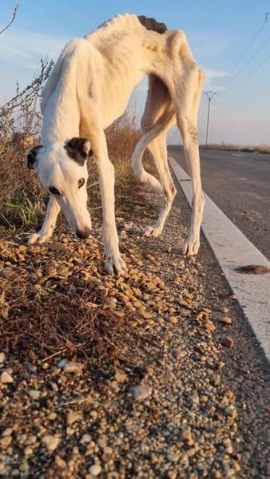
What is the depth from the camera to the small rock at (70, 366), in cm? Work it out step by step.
Edges: (58, 364), (82, 369)
True size parallel to the image plane ≈ 3.5 cm
Size in pixels = √((82 − 58)² + (369 − 364)²) = 25 px
Focal length ≈ 330 px
Distance from the camera = focal length × true size ÷ size in pixels = 330 × 3.5 ÷ 25 = 46.2 cm
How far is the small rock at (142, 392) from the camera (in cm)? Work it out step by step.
Edges: (129, 391), (152, 391)
True size parallel to the image plane ≈ 3.0 cm
Size in pixels = 152 − 129 = 23 px
Distance from the camera = focal length × true size ÷ size in pixels = 330 × 3.0 ÷ 23 = 43.0 cm
